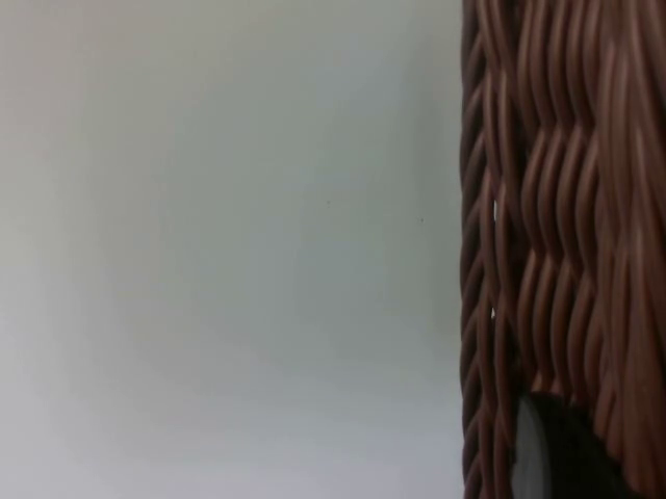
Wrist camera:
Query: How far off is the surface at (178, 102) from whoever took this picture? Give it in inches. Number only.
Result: 12.6
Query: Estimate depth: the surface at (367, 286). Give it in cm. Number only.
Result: 36.4
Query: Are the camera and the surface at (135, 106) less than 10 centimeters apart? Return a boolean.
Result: False
